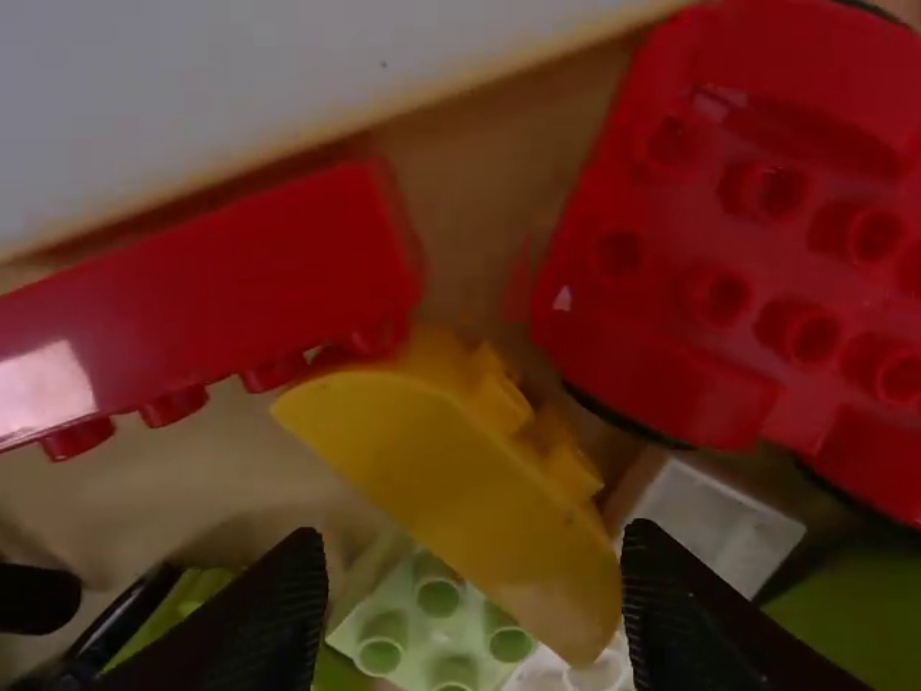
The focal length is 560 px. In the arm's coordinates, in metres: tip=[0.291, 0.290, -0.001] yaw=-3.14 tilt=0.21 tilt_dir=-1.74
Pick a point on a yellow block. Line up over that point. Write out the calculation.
Yellow block: pixel (461, 490)
Spot straight below the gripper: (475, 554)
Offset right in the image ≈ -0.002 m
Offset up in the image ≈ 0.018 m
Image right, in the arm's axes = (cos(yaw), sin(yaw)) = (cos(-3.14), sin(-3.14)) = (-1.000, -0.002)
Image up, in the arm's axes = (-sin(yaw), cos(yaw)) = (0.002, -1.000)
Move = offset right × image right + offset up × image up = -0.002 × (-1.000, -0.002) + 0.018 × (0.002, -1.000) = (0.002, -0.018) m
Goal = tip + move = (0.291, 0.290) + (0.002, -0.018) = (0.293, 0.272) m
Distance to move = √(0.002² + (-0.018)²) = 0.018 m
Already lined up (within 0.02 m)? 0.018 < 0.02, so yes
